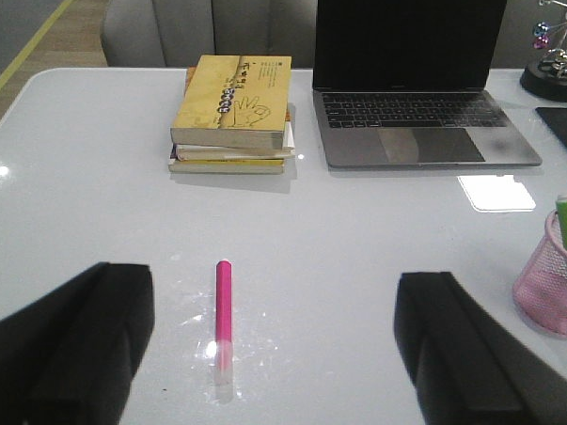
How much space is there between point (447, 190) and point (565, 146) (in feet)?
0.766

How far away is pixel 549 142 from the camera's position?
704 millimetres

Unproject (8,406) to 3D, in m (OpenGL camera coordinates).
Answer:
(-0.039, -0.028, -0.068)

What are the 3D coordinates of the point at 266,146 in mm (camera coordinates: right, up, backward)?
(-22, 86, -594)

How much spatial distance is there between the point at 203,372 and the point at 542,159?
0.541 m

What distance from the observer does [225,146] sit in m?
0.597

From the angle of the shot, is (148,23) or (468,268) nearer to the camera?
(468,268)

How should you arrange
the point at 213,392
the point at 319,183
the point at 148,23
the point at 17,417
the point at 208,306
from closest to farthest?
the point at 17,417
the point at 213,392
the point at 208,306
the point at 319,183
the point at 148,23

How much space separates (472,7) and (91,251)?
2.160 ft

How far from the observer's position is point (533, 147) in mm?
694

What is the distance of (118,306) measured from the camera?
9.2 centimetres

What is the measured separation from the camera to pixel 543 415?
6.8cm

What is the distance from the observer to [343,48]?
0.738 meters

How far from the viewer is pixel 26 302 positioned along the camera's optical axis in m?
0.462

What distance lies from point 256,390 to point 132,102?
1.678 ft

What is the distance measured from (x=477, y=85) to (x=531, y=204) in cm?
28.7

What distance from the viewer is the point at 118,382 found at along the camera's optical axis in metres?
0.086

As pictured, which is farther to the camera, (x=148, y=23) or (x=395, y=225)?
(x=148, y=23)

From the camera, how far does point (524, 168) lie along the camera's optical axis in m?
0.651

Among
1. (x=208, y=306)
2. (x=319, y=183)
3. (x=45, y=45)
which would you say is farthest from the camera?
(x=45, y=45)

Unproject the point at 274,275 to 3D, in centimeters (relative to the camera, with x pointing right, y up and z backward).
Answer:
(-1.0, -6.8, -49.8)

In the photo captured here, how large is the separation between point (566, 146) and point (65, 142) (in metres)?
0.733

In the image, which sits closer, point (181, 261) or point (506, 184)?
point (181, 261)
